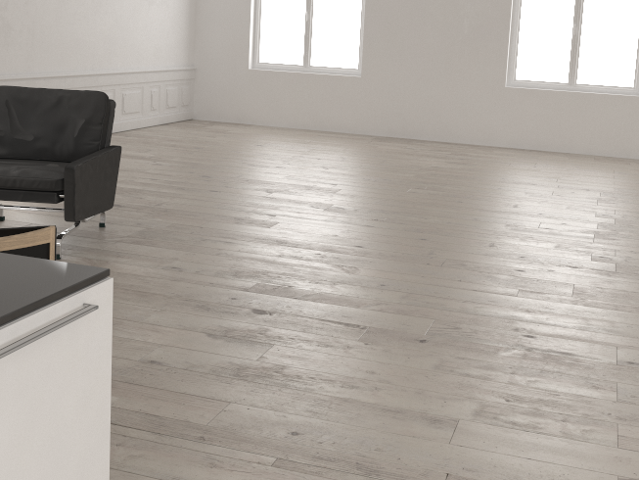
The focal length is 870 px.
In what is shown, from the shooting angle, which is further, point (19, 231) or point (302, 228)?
point (302, 228)

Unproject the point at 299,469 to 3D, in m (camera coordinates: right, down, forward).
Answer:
(-0.06, 0.76, 3.01)

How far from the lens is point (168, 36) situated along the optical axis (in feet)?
39.8

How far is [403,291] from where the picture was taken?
502 cm

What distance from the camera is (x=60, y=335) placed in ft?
6.20

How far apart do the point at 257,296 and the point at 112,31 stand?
7008mm

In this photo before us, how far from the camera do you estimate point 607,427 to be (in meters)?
3.41

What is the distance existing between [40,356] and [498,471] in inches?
70.3

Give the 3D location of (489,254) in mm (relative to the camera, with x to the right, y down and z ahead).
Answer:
(1170, 95, 5955)

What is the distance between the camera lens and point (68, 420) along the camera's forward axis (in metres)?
1.97

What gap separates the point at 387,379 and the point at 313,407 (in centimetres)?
43

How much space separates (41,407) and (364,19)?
35.3 ft

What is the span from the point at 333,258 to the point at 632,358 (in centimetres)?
211

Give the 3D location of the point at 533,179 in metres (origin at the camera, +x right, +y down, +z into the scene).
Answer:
(2.29, -0.64, 9.15)

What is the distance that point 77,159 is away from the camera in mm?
5848

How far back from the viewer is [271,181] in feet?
27.1

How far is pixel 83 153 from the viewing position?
585cm

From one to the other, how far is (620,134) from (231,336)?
8484 mm

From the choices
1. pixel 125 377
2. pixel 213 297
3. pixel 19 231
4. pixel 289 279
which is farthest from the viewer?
pixel 289 279

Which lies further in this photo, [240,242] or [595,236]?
[595,236]

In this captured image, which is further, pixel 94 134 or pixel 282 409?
pixel 94 134

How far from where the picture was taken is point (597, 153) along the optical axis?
11372mm

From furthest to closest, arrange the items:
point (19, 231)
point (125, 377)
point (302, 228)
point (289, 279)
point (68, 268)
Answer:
point (302, 228) → point (289, 279) → point (125, 377) → point (19, 231) → point (68, 268)
